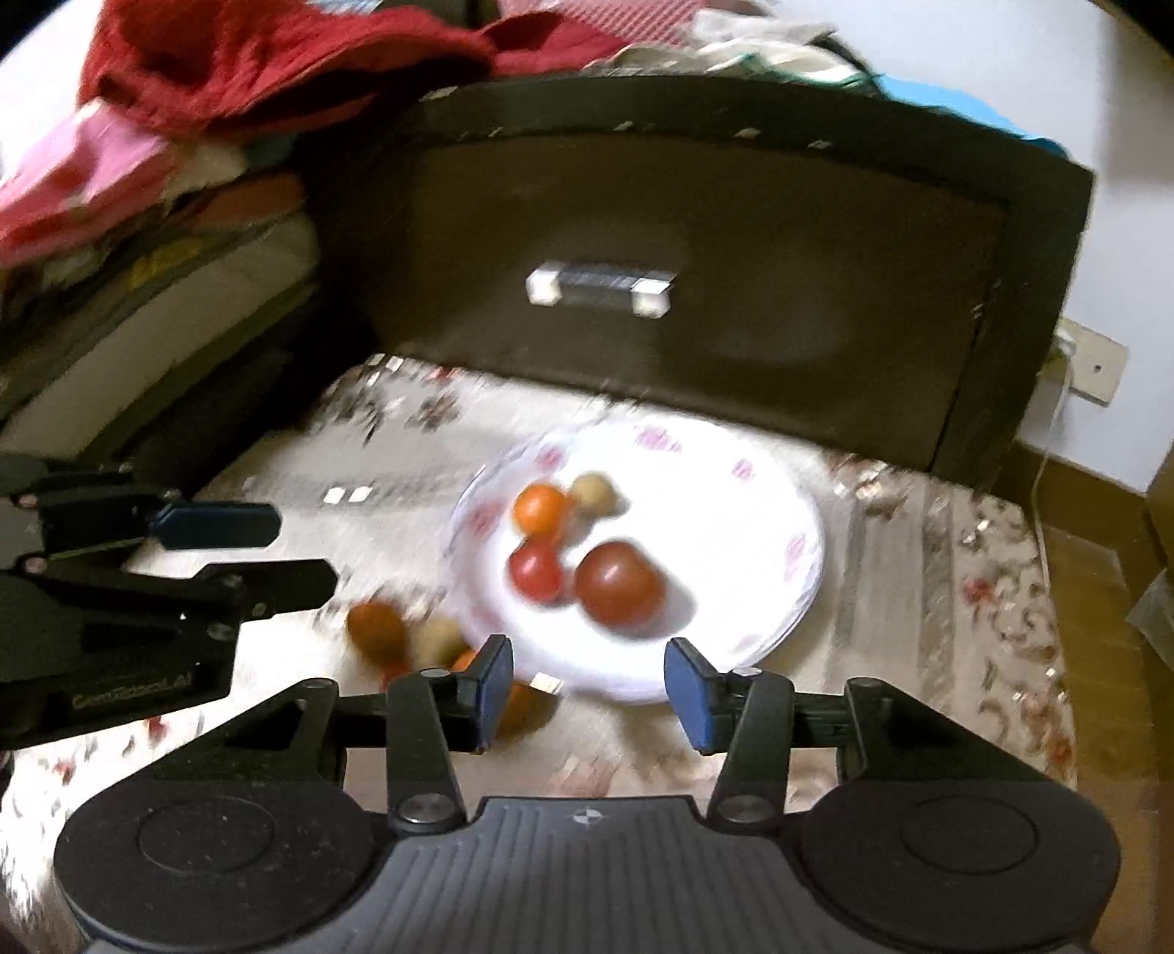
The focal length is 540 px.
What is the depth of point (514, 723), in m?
0.214
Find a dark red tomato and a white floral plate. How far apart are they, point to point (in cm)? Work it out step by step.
Dark red tomato: pixel (536, 568), depth ≈ 24.5 cm
White floral plate: pixel (735, 538), depth ≈ 27.1 cm
Difference in the image plane ≈ 9.9 cm
Depth difference = 27.1 - 24.5 = 2.6 cm
Straight-line distance = √(difference in the image plane² + depth difference²) = √(9.9² + 2.6²) = 10.2 cm
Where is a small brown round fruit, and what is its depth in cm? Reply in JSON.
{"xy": [376, 630], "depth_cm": 23.2}
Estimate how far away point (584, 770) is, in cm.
20.1
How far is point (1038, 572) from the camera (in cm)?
24.0
